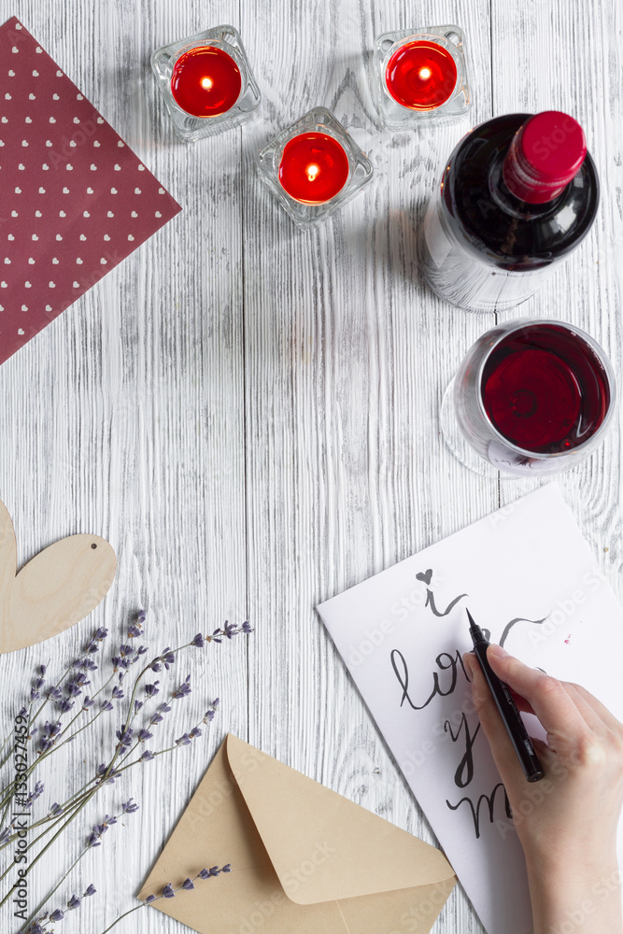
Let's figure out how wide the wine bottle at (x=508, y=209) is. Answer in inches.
3
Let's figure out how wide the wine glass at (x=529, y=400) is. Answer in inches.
3
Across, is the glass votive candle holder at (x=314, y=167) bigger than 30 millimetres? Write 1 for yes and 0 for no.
1
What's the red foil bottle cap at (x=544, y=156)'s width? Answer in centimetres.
3
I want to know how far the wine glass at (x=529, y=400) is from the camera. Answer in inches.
20
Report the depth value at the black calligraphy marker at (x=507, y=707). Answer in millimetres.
536
